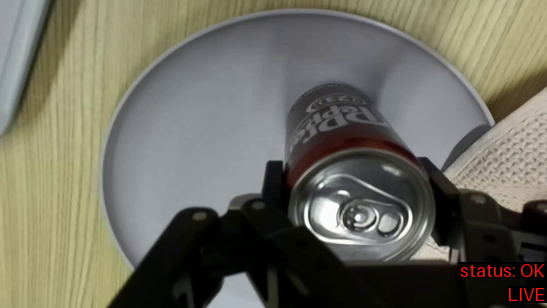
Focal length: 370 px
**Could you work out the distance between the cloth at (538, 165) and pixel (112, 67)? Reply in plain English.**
It's about 0.253 m.

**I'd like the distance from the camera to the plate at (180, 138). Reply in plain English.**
The depth is 0.244 m.

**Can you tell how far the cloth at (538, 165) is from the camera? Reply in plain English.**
0.199 m, roughly.

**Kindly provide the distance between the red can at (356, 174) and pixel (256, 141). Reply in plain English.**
They're about 0.117 m apart.

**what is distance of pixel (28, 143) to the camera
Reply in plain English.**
Approximately 0.258 m.

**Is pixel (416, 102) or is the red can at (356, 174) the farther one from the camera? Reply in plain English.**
That's pixel (416, 102).

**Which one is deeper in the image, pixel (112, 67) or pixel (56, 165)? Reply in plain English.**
It would be pixel (56, 165).

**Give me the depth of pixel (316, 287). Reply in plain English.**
Maybe 0.078 m.

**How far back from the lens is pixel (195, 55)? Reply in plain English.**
Approximately 0.209 m.

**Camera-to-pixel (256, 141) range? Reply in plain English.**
I'd say 0.241 m.

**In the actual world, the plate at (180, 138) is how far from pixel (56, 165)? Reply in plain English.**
Straight line: 0.096 m.

